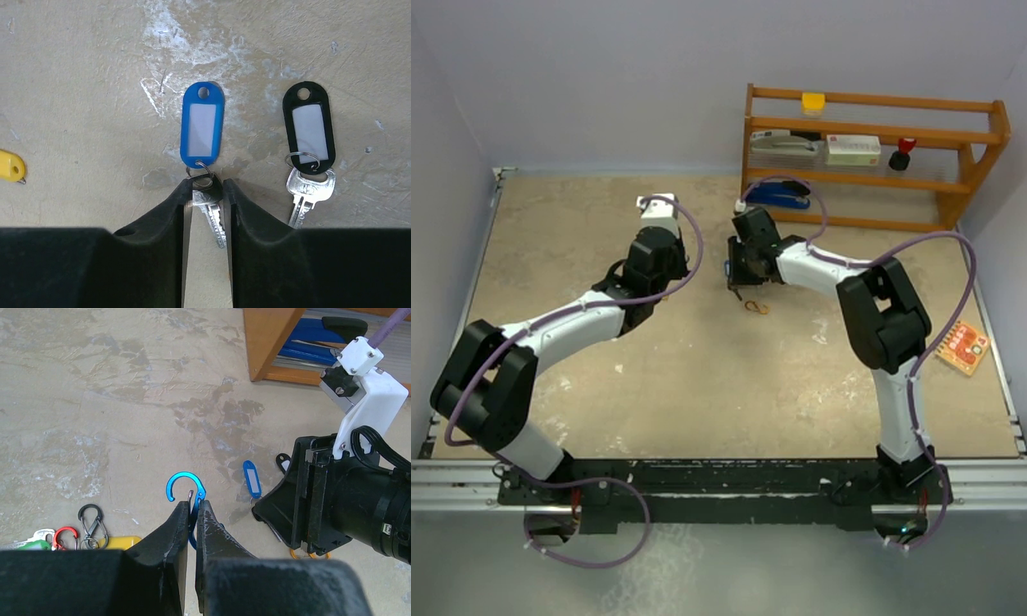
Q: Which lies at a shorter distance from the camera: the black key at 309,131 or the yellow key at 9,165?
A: Pretty sure it's the black key.
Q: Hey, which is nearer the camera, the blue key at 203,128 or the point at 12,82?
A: I'd say the blue key at 203,128.
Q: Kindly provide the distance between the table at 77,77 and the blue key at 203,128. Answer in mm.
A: They're about 87mm apart.
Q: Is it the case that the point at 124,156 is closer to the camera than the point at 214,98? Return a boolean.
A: false
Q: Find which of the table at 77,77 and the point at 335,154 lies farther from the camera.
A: The table at 77,77 is further.
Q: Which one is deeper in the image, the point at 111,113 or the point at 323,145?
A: The point at 111,113, by depth.
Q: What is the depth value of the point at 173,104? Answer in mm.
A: It's 147mm away.
